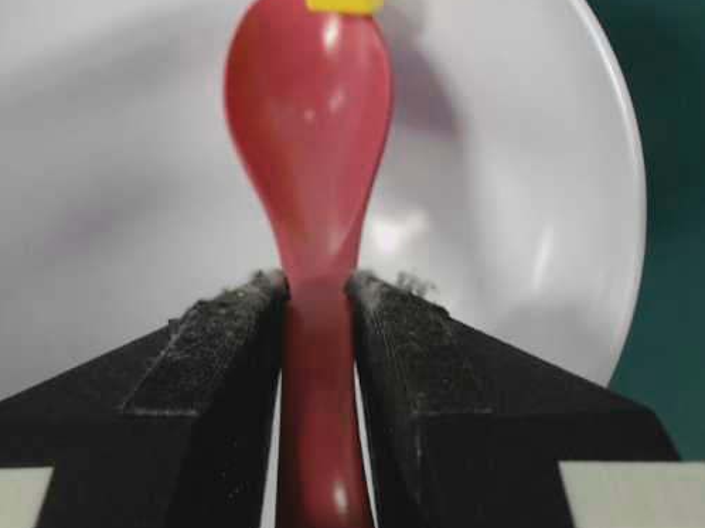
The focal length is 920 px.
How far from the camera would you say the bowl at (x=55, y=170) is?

220 millimeters

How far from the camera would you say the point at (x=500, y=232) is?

209 millimeters

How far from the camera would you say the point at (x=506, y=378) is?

102 millimeters

